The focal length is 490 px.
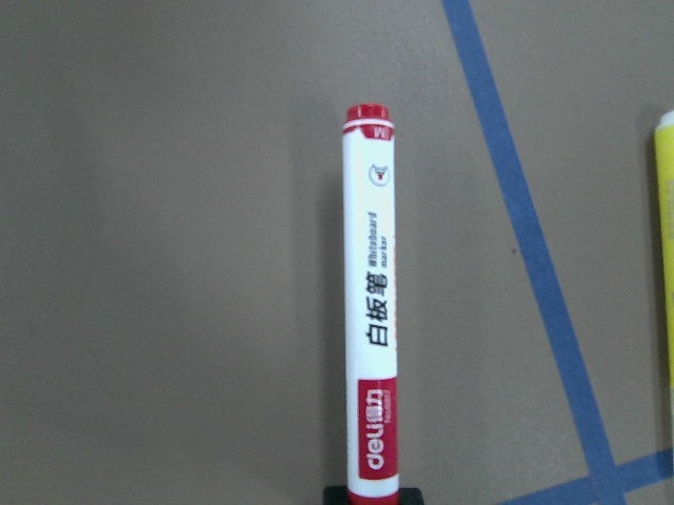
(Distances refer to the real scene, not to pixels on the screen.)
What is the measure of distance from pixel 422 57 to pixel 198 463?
6.49 inches

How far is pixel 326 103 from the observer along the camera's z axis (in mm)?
176

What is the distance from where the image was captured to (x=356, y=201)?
0.134m

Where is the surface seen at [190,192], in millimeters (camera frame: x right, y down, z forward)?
(-52, -22, 173)

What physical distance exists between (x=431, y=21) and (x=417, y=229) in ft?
0.254

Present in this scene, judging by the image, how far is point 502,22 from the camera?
0.181m

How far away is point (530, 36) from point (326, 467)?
0.173 m

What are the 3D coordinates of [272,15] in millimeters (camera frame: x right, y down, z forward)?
(-23, -87, 177)

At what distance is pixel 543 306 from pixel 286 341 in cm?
9.3

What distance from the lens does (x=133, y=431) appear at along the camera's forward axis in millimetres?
167

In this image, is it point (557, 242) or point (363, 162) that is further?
point (557, 242)

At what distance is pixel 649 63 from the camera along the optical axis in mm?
183

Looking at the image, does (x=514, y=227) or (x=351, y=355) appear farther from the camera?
(x=514, y=227)

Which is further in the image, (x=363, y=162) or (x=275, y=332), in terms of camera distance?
(x=275, y=332)

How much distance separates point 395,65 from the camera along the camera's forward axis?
178 mm

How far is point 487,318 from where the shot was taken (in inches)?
6.90

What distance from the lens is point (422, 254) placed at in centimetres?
17.5

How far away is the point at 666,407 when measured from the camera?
0.176 metres

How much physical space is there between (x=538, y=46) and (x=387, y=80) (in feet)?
0.192

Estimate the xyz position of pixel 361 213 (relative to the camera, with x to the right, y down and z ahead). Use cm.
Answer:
(0.7, -1.1, 13.3)

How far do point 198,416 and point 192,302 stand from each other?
0.129ft
